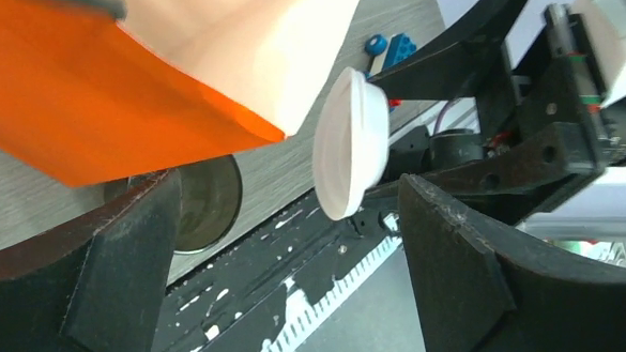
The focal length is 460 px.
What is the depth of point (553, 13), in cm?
23.3
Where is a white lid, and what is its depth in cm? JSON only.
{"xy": [351, 129], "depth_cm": 25.3}
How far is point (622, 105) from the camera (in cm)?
22.6
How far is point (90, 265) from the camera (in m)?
0.085
